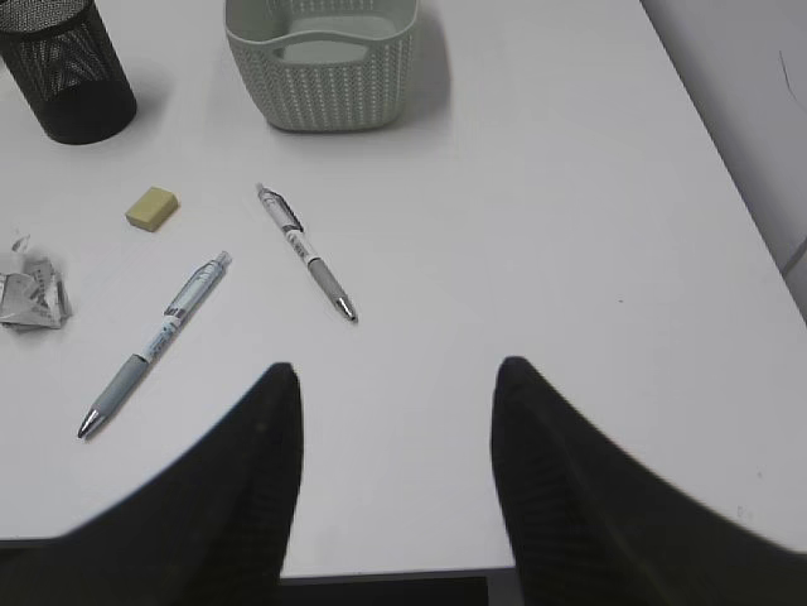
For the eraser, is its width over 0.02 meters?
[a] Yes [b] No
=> a
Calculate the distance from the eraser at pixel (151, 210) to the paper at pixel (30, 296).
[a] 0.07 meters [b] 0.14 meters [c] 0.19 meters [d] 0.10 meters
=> d
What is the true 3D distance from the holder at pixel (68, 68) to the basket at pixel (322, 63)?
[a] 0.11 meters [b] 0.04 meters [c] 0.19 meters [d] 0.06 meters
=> c
